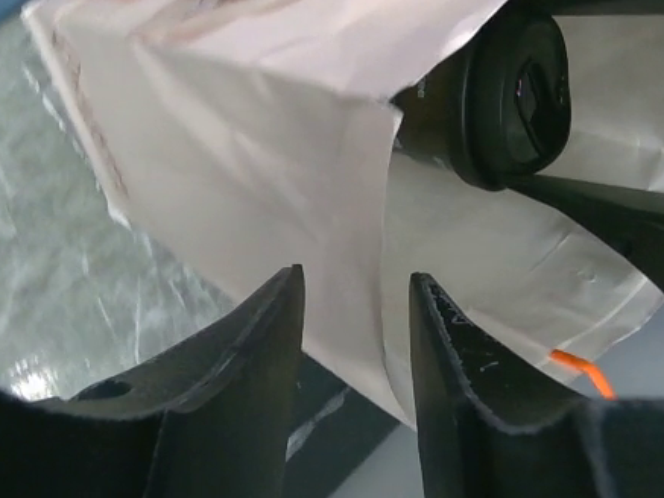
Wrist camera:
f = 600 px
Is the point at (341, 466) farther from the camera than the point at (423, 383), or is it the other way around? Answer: the point at (341, 466)
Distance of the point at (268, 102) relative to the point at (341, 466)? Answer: About 0.342 metres.
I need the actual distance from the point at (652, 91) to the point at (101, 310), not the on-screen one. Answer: That's roughly 0.319 metres.
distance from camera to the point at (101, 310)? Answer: The camera is 0.361 metres from the point at (101, 310).
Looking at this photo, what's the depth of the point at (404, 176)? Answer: Close to 0.300 metres.
